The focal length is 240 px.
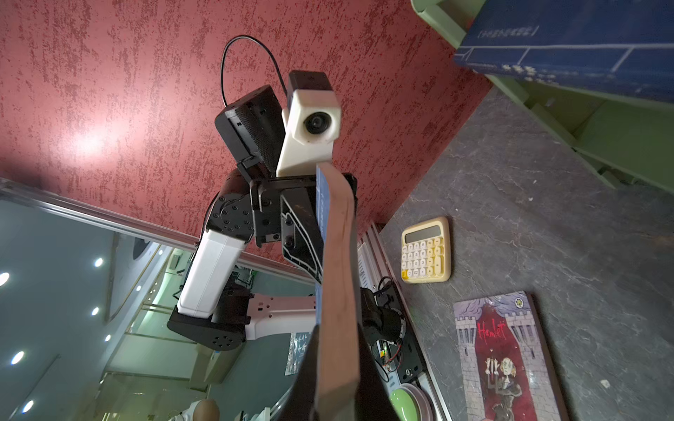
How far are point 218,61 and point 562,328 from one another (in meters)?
0.72

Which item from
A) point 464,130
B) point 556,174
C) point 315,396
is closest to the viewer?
point 315,396

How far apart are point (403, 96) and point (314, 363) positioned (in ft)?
2.00

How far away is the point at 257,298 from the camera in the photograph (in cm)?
44.8

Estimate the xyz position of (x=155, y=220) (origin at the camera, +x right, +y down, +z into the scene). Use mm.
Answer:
(-512, 44, 682)

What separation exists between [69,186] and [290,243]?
0.75m

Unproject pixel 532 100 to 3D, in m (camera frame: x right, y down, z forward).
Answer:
(0.191, -0.094, 0.226)

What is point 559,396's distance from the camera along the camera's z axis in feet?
0.93

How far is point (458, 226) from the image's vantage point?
49.4 centimetres

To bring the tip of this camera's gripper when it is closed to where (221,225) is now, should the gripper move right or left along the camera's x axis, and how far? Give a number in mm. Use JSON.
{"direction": "left", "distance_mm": 140}

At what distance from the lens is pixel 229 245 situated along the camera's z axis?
12.54 inches

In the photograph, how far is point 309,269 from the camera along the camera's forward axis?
0.618 feet

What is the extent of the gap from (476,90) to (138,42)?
0.75 metres

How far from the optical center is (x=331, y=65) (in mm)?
524

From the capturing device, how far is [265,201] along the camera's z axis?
20.5cm

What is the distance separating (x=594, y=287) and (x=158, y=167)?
2.781ft

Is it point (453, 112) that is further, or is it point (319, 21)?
point (453, 112)

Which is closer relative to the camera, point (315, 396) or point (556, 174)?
point (315, 396)

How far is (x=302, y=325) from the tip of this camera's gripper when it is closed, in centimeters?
38.2

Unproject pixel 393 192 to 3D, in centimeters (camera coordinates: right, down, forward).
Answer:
(18.6, -3.4, 72.7)

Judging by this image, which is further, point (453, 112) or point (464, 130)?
point (453, 112)

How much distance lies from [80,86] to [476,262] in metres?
0.86

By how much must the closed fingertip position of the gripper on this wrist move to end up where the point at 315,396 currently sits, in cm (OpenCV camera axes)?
(-0.3, -0.5, -3.4)

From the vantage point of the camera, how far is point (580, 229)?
323 mm

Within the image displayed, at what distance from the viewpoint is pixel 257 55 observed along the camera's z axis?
49.8 centimetres

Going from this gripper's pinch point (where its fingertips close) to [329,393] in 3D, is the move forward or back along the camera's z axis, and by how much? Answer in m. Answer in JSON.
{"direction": "back", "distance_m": 0.035}

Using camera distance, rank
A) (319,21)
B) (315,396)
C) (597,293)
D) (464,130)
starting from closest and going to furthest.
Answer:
1. (315,396)
2. (597,293)
3. (319,21)
4. (464,130)
